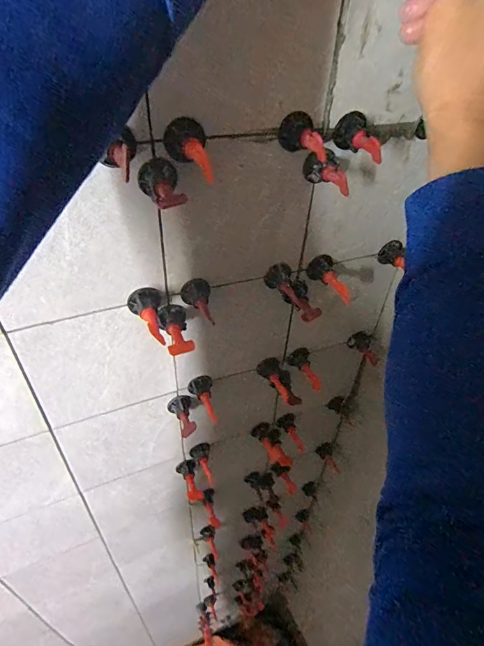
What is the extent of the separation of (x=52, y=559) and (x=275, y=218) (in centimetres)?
63.2

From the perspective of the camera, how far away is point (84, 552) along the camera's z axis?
662 mm

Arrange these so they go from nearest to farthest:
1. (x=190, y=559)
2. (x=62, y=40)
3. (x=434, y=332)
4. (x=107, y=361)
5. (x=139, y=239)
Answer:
(x=62, y=40), (x=434, y=332), (x=139, y=239), (x=107, y=361), (x=190, y=559)

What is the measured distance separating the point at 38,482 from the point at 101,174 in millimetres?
407

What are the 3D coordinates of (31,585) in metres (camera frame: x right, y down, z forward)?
(-0.350, 0.437, 0.653)

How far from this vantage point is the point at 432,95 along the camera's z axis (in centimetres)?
23.2

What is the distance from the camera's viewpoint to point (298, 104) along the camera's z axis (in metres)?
0.325

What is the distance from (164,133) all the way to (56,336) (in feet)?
0.707

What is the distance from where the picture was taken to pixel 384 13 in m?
0.299

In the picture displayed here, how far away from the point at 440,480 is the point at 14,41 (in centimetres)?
31.8

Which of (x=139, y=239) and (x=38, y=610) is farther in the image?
(x=38, y=610)

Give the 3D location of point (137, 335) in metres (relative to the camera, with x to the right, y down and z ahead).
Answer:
(-0.112, 0.013, 0.420)

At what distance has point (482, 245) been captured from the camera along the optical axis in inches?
9.71

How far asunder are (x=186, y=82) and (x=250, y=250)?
0.164 m

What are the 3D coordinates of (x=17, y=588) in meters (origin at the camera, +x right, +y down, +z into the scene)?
(-0.360, 0.426, 0.630)

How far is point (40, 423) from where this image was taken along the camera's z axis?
1.454 feet

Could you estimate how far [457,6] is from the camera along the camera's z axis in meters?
0.212

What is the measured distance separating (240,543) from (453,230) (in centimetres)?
89.8

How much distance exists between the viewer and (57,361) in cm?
40.1

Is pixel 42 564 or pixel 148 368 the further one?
pixel 42 564

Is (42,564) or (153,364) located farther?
(42,564)

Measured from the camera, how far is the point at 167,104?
291 mm

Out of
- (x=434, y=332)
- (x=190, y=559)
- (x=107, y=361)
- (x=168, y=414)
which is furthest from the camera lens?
(x=190, y=559)
